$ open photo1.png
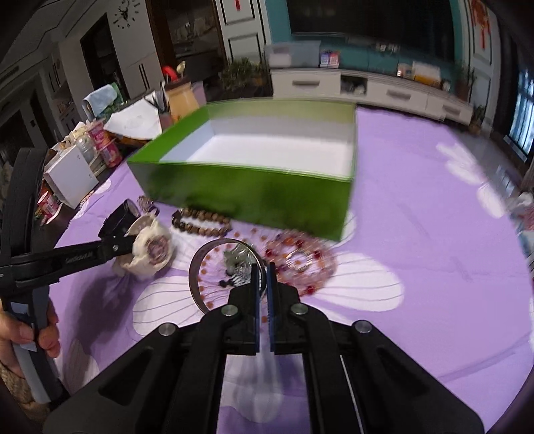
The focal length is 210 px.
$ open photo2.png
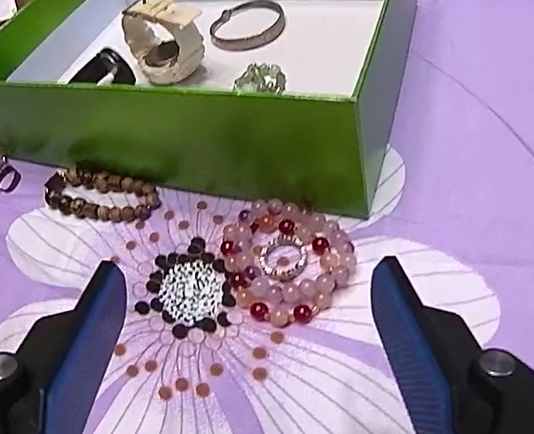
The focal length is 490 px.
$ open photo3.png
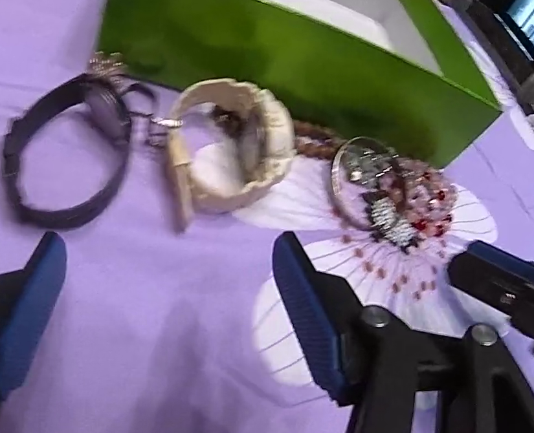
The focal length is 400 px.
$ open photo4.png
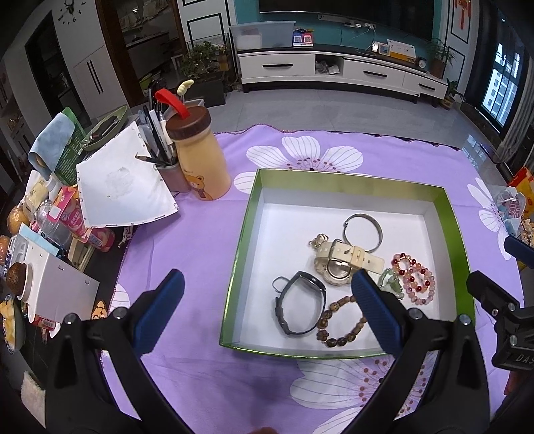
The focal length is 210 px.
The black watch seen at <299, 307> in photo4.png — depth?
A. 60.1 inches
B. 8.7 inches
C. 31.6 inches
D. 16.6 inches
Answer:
B
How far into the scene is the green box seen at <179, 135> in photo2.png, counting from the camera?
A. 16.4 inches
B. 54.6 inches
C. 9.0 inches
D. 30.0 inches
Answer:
C
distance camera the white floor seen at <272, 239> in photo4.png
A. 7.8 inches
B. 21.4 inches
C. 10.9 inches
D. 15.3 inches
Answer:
C
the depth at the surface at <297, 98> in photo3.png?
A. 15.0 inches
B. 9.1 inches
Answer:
B
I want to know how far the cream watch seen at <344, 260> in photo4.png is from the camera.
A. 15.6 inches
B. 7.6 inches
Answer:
B
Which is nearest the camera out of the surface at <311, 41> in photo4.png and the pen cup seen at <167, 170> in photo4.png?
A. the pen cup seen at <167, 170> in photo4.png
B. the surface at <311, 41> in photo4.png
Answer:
A
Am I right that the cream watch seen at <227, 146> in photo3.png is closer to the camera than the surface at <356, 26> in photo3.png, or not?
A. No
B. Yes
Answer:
B
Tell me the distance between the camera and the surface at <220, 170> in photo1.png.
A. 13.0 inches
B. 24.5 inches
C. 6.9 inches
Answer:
C
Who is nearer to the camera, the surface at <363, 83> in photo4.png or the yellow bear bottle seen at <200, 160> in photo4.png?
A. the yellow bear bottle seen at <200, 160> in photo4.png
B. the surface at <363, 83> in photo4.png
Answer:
A
